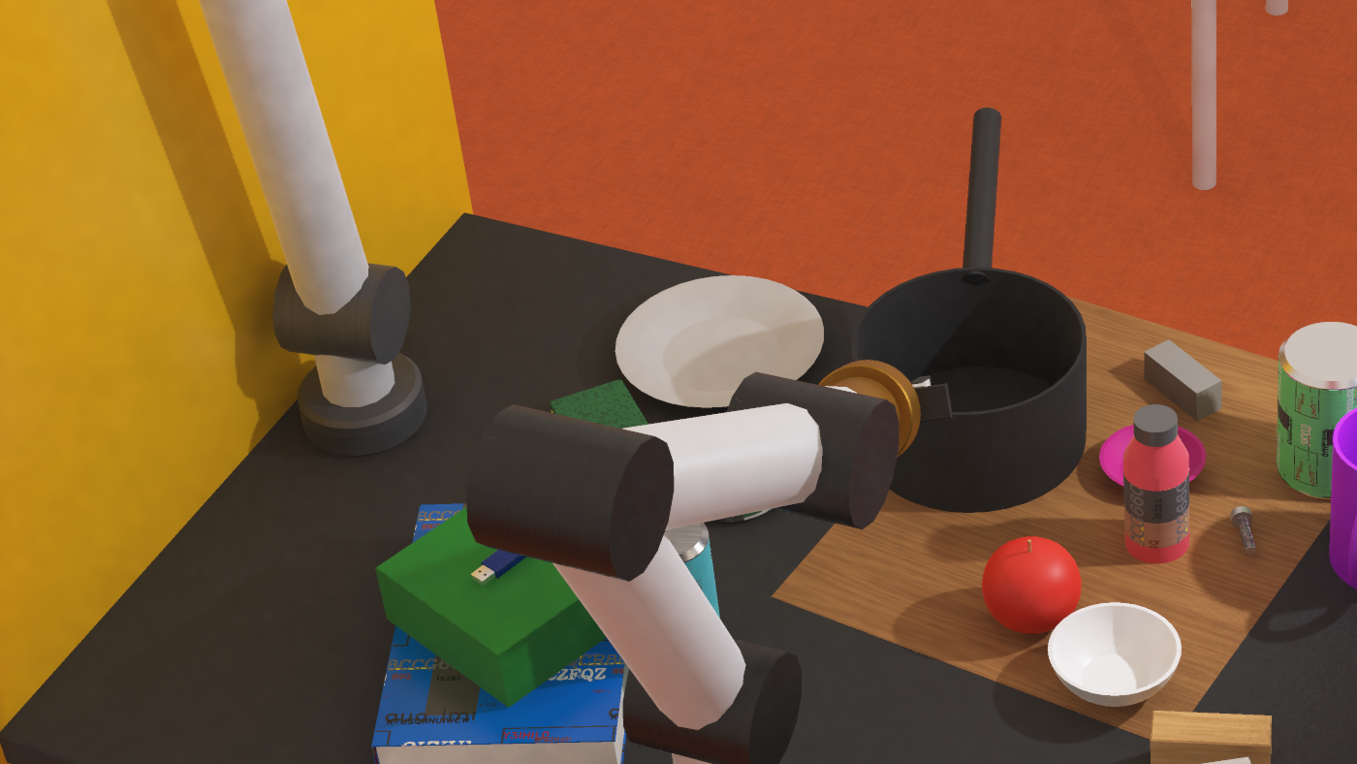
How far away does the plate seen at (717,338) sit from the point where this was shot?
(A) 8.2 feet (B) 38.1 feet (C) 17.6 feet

A

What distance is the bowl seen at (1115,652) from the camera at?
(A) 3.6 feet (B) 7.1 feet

B

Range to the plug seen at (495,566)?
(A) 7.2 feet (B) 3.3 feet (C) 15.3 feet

A

